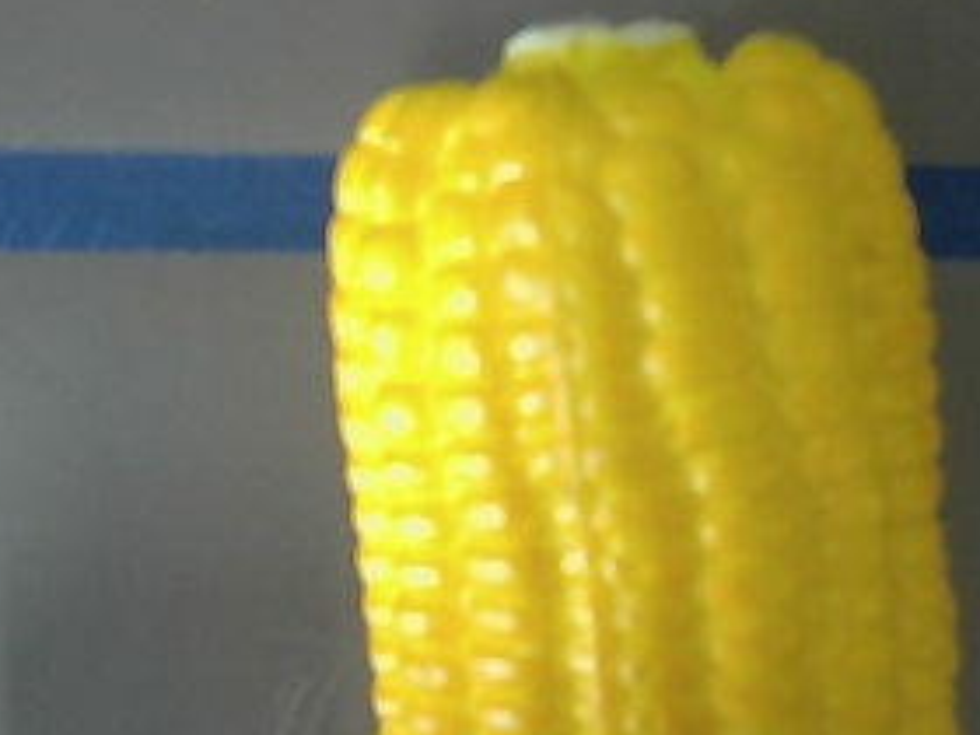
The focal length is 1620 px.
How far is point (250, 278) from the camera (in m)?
0.167
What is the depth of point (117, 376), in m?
0.166
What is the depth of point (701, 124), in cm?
12.4
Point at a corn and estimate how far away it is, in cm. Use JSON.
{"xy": [635, 316], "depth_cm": 12.2}
